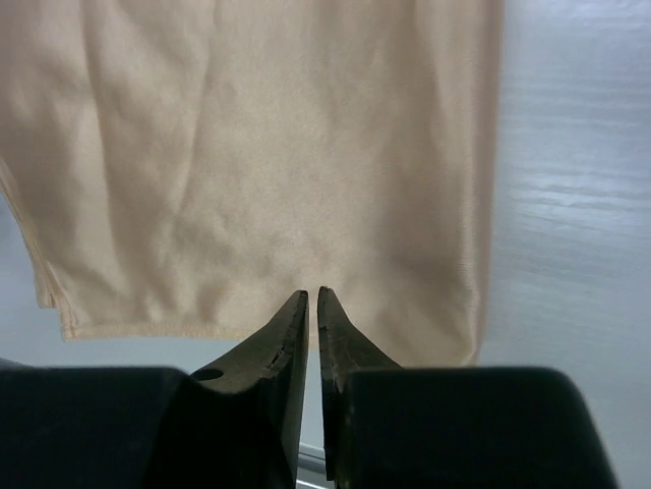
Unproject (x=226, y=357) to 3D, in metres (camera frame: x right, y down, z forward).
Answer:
(-0.022, 0.024, 0.087)

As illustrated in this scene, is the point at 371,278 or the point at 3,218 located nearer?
the point at 371,278

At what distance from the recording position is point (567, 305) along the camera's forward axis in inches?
6.53

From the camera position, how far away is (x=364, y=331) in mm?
194

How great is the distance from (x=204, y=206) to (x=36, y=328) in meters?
0.185

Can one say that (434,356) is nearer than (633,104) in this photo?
No

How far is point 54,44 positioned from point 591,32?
0.687 feet

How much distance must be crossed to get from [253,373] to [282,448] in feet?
0.075

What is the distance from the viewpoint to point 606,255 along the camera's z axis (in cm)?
15.3

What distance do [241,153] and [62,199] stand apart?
114 mm

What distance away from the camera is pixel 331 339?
0.096 metres

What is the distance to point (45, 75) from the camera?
18.2 cm

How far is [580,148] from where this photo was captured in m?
0.140

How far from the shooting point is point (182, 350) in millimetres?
242

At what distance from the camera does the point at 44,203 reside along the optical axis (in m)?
0.219

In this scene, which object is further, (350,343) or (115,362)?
(115,362)

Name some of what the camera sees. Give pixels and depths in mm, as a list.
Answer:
- creased napkin [254, 153]: 170 mm

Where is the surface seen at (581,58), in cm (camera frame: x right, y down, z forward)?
(8.2, -6.1, 12.9)
